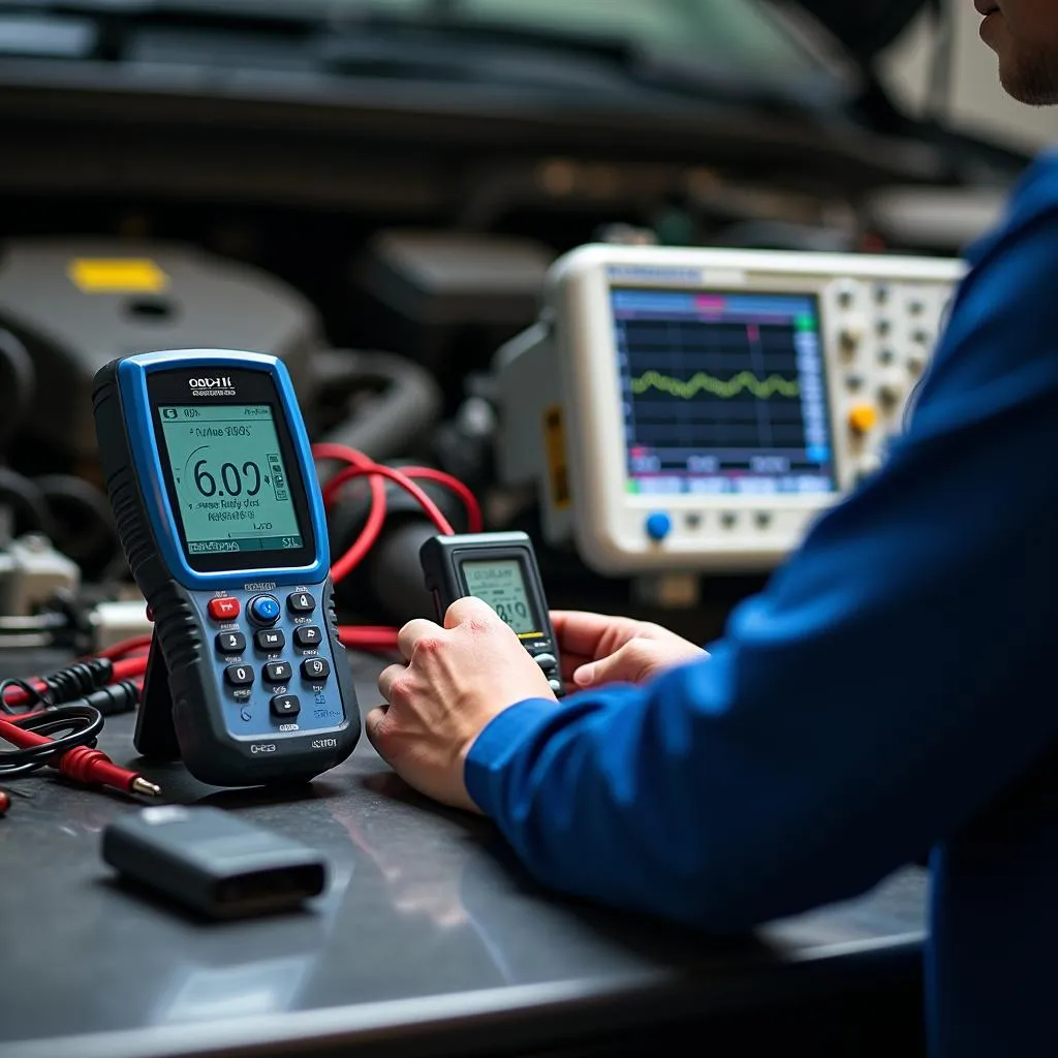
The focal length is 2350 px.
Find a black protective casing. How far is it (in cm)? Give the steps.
Pixel: (213, 861)
Edges: (102, 837), (324, 885)
Size in the image = sqrt((324 - 102)**2 + (885 - 837)**2) = 227 px
True size ~ 8.9 cm
Distance = focal length * true size / size in the image = 2350 * 8.9 / 227 = 92.1 cm
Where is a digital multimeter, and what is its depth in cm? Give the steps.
Pixel: (226, 566)
Edges: (182, 353), (274, 782)
Size in the image = sqrt((274 - 182)**2 + (782 - 353)**2) = 439 px
True size ~ 19.8 cm
Distance = focal length * true size / size in the image = 2350 * 19.8 / 439 = 106.0 cm
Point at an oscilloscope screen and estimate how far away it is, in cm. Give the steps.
Pixel: (722, 392)
Edges: (611, 303), (835, 483)
Size in the image = sqrt((835 - 611)**2 + (483 - 303)**2) = 287 px
True size ~ 18.2 cm
Distance = focal length * true size / size in the image = 2350 * 18.2 / 287 = 149.0 cm
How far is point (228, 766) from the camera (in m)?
1.016
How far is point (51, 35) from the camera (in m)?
1.955
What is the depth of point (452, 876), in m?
0.956
